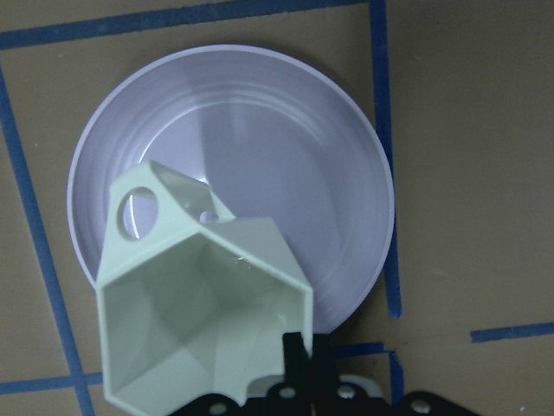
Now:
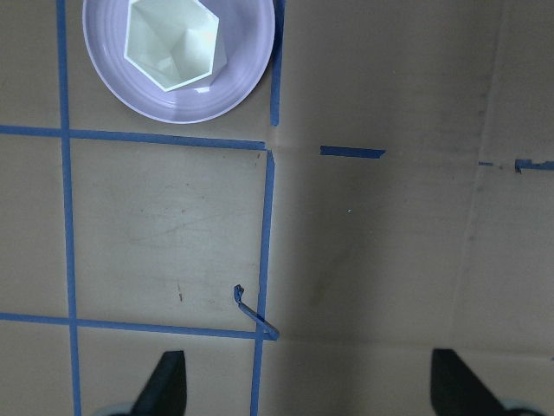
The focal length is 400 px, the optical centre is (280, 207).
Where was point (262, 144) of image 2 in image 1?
[380, 345]
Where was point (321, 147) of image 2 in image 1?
[472, 333]
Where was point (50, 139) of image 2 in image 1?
[59, 392]
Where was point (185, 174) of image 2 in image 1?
hidden
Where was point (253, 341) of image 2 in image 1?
out of view
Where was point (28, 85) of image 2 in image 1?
[9, 325]
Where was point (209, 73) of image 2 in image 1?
hidden
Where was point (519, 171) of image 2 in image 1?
out of view
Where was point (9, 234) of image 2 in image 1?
out of view
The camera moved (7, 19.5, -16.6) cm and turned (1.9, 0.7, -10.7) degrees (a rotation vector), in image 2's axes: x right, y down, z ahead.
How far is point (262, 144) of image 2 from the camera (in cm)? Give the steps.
Match in image 1: (380, 345)
Lens distortion: small
Without the rotation = (380, 345) rotated by (-1.9, -0.7, 10.7) degrees = (347, 376)
Shift in y = 376 - 144 = 232 px
Pixels from centre = 376 - 207 = 169 px
Depth = (focal length * move down - pixels from centre * move ahead) / shift = (400 * 19.5 - 169 * (-16.6)) / 232 = (7800 - (-2805.4)) / 232 = 10605.4 / 232 = 45.7 cm
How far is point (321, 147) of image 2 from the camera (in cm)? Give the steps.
Match in image 1: (472, 333)
Lens distortion: small
Without the rotation = (472, 333) rotated by (-1.9, -0.7, 10.7) degrees = (440, 380)
Shift in y = 380 - 147 = 233 px
Pixels from centre = 380 - 207 = 173 px
Depth = (focal length * move down - pixels from centre * move ahead) / shift = (400 * 19.5 - 173 * (-16.6)) / 233 = (7800 - (-2871.8)) / 233 = 10671.8 / 233 = 45.8 cm
